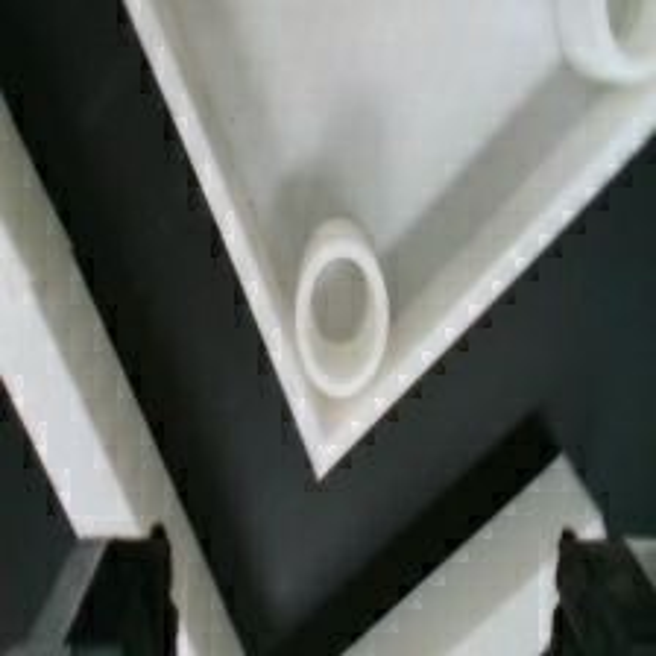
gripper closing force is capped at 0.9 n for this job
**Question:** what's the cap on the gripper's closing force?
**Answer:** 0.9 n

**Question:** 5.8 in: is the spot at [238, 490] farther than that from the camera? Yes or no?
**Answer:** Yes

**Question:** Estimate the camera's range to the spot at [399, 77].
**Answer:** 6.9 in

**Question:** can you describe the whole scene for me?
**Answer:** a white panel with a raised rim lies on a dark surface, with one corner pointing down toward the camera's bottom edge. hollow ring-like pieces stand inside its corners, and white bars lie to the lower left and lower right. the gripper's dark fingers show at the bottom corners.

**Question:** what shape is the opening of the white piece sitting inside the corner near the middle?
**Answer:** round, looks oval from this angle

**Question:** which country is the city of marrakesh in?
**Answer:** morocco

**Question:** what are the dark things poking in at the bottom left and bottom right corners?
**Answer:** the gripper's fingers

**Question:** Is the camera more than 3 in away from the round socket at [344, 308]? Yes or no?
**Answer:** Yes

